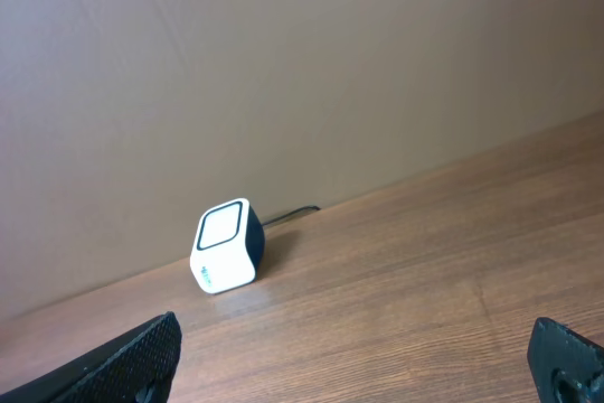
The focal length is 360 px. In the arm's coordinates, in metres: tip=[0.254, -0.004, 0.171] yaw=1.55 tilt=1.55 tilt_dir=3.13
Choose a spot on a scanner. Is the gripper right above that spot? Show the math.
Scanner: pixel (229, 246)
Going straight down, the gripper lands: below the image
Offset right in the image ≈ -0.236 m
Offset up in the image ≈ 0.351 m
Image right, in the arm's axes = (cos(yaw), sin(yaw)) = (cos(1.55), sin(1.55)) = (0.021, 1.000)
Image up, in the arm's axes = (-sin(yaw), cos(yaw)) = (-1.000, 0.021)
Move = offset right × image right + offset up × image up = -0.236 × (0.021, 1.000) + 0.351 × (-1.000, 0.021) = (-0.356, -0.229) m
Goal = tip + move = (0.254, -0.004) + (-0.356, -0.229) = (-0.102, -0.233) m
Length of the move = √((-0.356)² + (-0.229)²) = 0.423 m
Lined up (within 0.02 m)? 0.423 ≥ 0.02, so no
